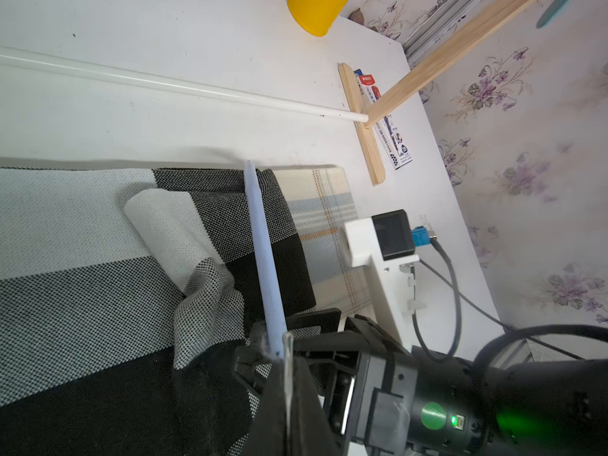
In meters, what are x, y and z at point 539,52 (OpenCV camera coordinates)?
(0.485, -0.340, 0.551)

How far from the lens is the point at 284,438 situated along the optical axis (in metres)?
0.064

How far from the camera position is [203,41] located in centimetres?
32.6

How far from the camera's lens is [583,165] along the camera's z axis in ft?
1.723

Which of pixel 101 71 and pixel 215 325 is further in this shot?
pixel 101 71

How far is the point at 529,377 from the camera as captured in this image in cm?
14.9

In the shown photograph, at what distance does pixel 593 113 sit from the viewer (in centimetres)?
50.7

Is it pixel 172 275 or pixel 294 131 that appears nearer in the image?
pixel 172 275

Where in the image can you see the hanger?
(262,245)

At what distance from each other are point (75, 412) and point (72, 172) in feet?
0.541

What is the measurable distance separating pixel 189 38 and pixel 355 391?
1.292 ft

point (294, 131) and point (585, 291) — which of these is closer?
point (294, 131)

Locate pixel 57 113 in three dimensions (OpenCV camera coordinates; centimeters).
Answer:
(-22.2, -9.7, 21.7)

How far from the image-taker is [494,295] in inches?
26.02

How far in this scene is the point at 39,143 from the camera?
0.205 metres

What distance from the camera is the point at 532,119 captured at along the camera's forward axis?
1.873 ft

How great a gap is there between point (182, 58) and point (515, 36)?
0.692m

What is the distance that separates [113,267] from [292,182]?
8.28 inches
